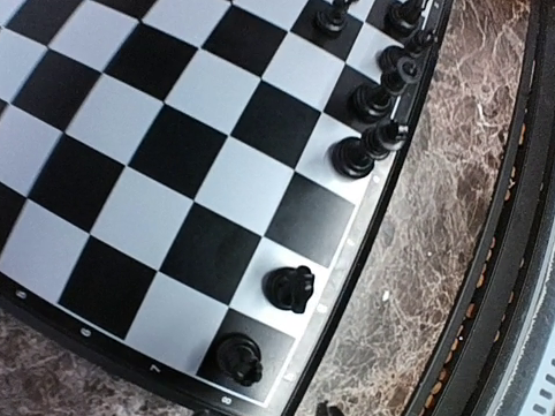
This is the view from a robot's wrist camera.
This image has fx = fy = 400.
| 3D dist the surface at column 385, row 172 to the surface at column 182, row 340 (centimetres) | 12 |
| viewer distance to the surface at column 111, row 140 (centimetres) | 15 |
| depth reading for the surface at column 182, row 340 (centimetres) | 15 |
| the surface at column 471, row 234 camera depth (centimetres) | 21 |
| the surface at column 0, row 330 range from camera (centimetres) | 14 |
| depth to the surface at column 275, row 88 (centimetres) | 17 |
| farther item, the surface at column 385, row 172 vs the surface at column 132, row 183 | surface at column 385, row 172 |
